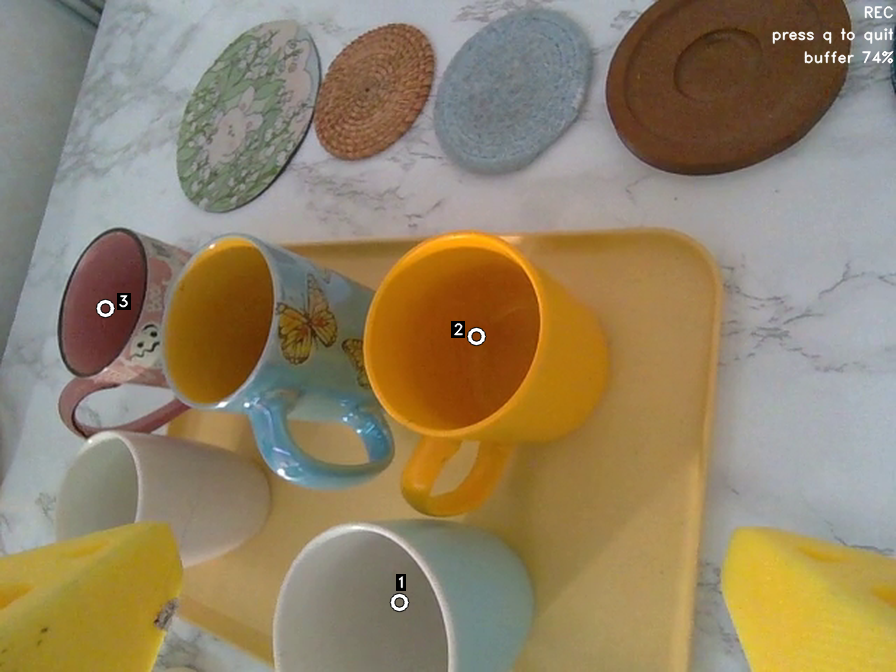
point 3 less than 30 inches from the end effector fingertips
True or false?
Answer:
true
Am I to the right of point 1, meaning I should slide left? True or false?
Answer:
true
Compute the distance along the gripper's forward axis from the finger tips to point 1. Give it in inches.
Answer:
The remaining forward travel before the fingers are even with point 1 is 4.7 inches.
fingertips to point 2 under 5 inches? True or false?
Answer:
false
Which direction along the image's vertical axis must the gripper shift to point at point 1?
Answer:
As shown by the wrist cam, the gripper reaches point 1 in aim by moving down.
